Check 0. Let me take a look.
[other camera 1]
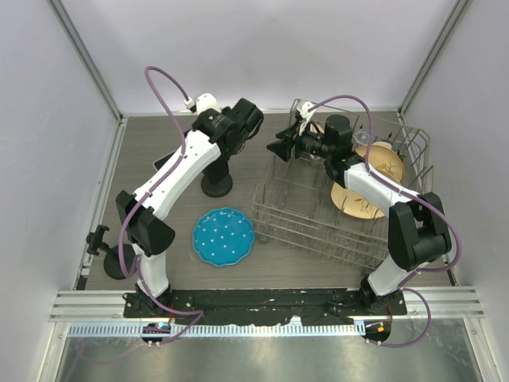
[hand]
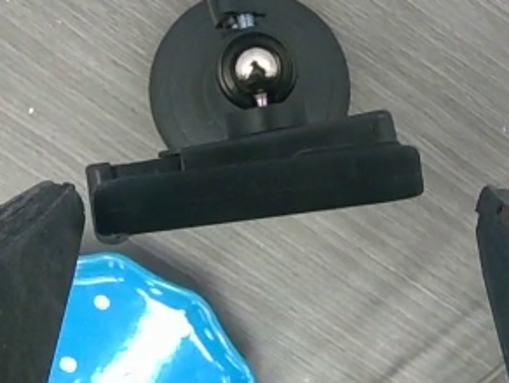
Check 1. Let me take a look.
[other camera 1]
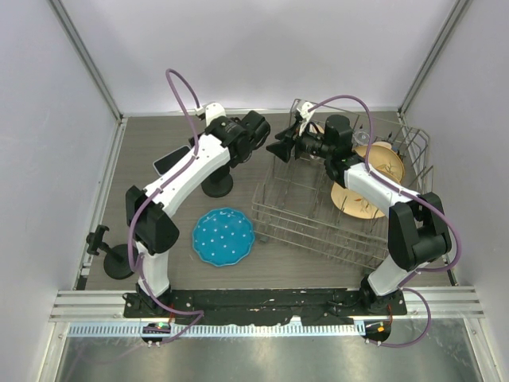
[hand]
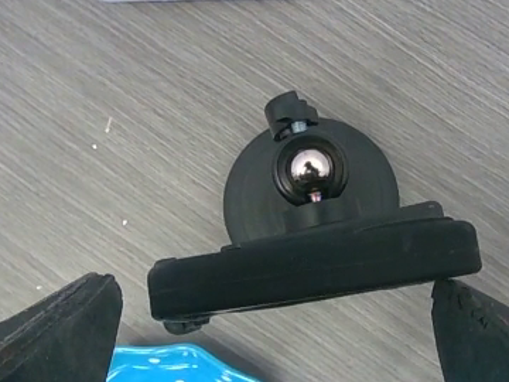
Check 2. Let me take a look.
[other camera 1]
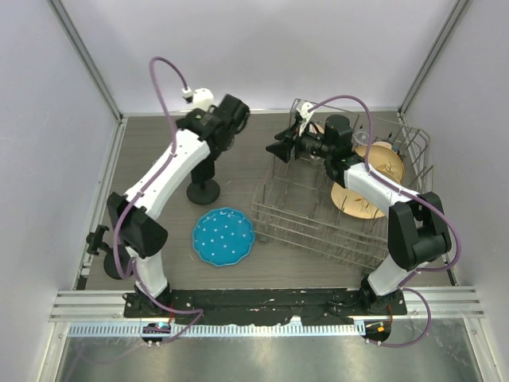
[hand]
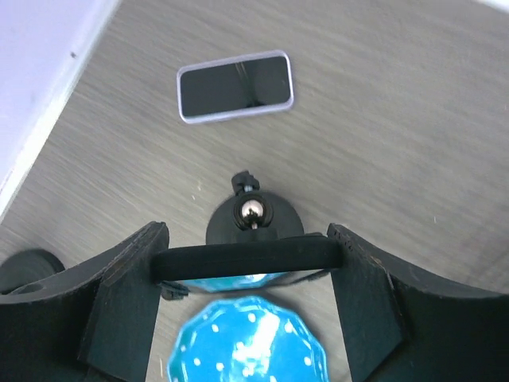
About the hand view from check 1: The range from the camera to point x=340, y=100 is 14.5 inches.
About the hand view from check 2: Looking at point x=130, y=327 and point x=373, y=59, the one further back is point x=373, y=59.
